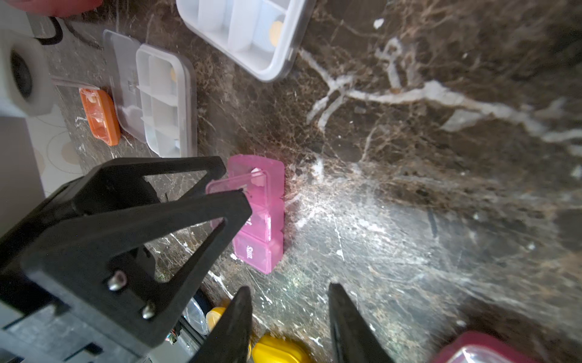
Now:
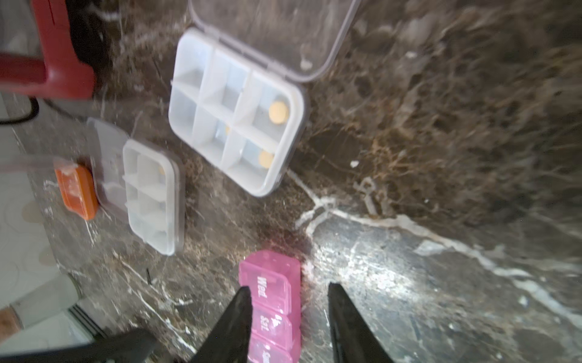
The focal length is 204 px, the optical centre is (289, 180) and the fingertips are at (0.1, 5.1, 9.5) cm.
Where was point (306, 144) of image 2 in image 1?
[322, 10]
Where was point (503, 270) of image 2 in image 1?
[556, 134]
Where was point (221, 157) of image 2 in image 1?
[228, 37]
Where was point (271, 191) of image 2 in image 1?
[282, 74]
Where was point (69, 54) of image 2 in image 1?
out of view
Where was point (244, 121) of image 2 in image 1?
out of view
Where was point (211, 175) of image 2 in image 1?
[221, 76]
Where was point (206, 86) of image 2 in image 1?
out of view
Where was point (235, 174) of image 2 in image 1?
[243, 58]
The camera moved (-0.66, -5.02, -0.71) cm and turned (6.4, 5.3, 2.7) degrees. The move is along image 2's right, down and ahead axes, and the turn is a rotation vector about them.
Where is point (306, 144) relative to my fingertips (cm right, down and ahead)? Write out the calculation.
Match in image 1: (322, 10)
Lens distortion: small
Corrected for the turn = (322, 10) rotated by (-6.4, -5.3, -2.7) degrees = (294, 46)
Shift in y = 46 − 144 = -98 px
Pixels from centre = 46 − 180 = -134 px
Depth = (focal length × move down − pixels from centre × move ahead) ÷ shift = (204 × (-5.02) − (-134) × (-0.71)) ÷ (-98) = (-1024.08 − 95.14) ÷ (-98) = -1119.22 ÷ (-98) = 11.4 cm
Right of the camera = (x − centre x) × depth ÷ focal length = (306 − 289) × 11.4 ÷ 204 = 1.0 cm
Down from the camera = (y − centre y) × depth ÷ focal length = (144 − 180) × 11.4 ÷ 204 = -2.0 cm
Offset = (right, down, depth) − fingertips = (1.0, -2.0, 11.4) − (0.1, 5.1, 9.5) = (0.9, -7.1, 1.9) cm
Between the fingers? no
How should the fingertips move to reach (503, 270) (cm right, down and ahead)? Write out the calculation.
Match in image 1: (556, 134)
Lens distortion: small
Corrected for the turn = (556, 134) rotated by (-6.4, -5.3, -2.7) degrees = (504, 150)
Shift in y = 150 − 270 = -120 px
Pixels from centre = 150 − 180 = -30 px
Depth = (focal length × move down − pixels from centre × move ahead) ÷ shift = (204 × (-5.02) − (-30) × (-0.71)) ÷ (-120) = (-1024.08 − 21.3) ÷ (-120) = -1045.38 ÷ (-120) = 8.7 cm
Right of the camera ≈ 9.1 cm
Down from the camera ≈ 3.6 cm
Offset = (right, down, depth) − fingertips = (9.1, 3.6, 8.7) − (0.1, 5.1, 9.5) = (9.0, -1.5, -0.8) cm
Between the fingers? no
